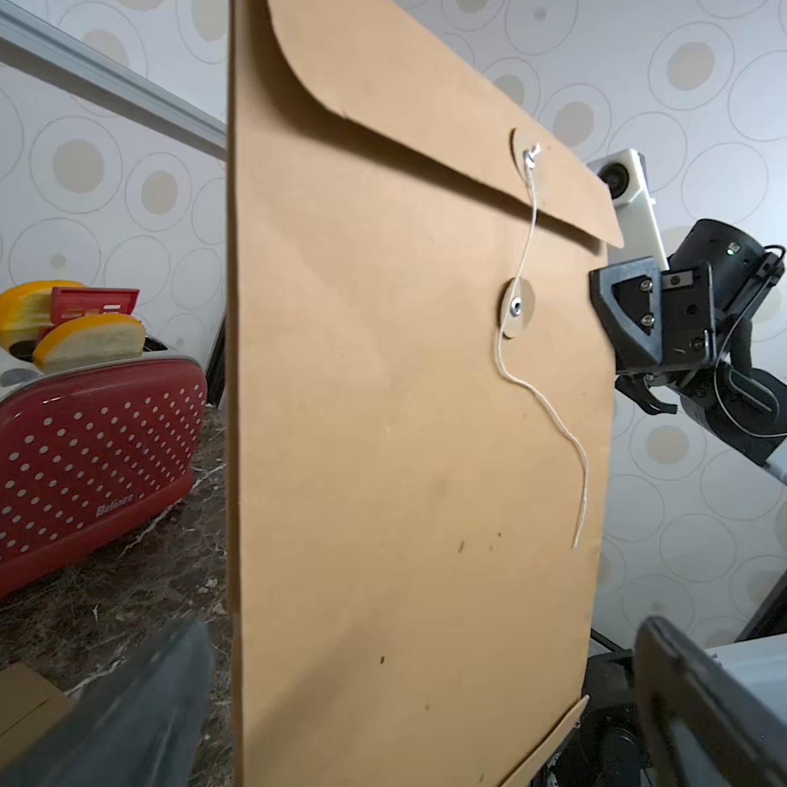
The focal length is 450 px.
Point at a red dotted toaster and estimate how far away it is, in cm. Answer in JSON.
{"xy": [25, 461], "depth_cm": 35.5}
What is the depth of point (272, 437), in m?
0.100
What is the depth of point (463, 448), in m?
0.163
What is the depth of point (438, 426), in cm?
15.1
